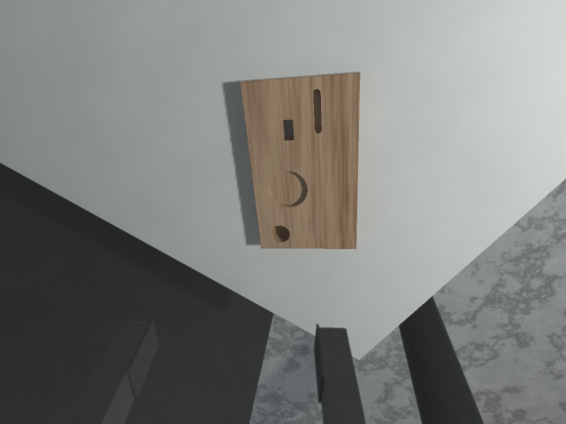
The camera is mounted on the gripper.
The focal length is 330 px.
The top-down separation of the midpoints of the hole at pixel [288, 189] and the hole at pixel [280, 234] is 5 centimetres.
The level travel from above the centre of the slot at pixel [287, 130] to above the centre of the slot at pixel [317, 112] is 3 centimetres.
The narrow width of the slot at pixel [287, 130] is 1 centimetre.
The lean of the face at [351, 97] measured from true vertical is 90°.
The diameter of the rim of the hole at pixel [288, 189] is 3 centimetres.
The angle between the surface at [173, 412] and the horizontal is 90°.
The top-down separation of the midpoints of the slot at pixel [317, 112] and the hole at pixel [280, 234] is 12 centimetres.
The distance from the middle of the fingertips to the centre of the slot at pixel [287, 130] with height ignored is 4 centimetres.
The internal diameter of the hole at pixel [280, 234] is 2 centimetres.
